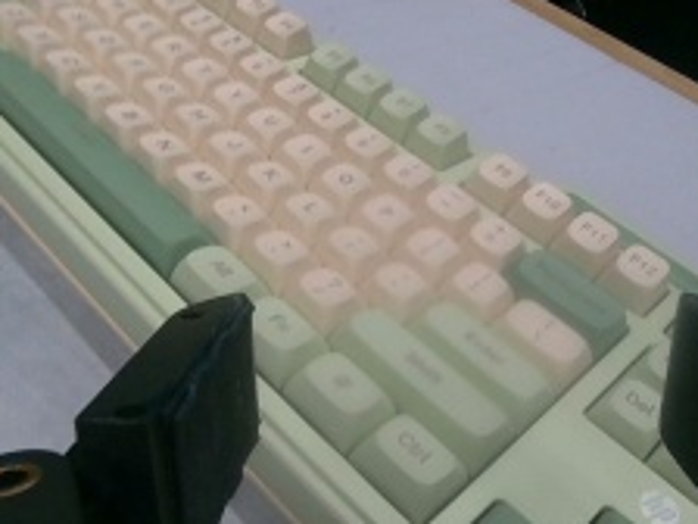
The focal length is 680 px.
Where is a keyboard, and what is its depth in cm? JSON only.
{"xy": [216, 160], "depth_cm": 21.4}
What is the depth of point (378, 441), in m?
0.152
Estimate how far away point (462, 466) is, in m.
0.155
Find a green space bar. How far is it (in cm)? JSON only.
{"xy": [138, 207], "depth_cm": 18.8}
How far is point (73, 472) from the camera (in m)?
0.067
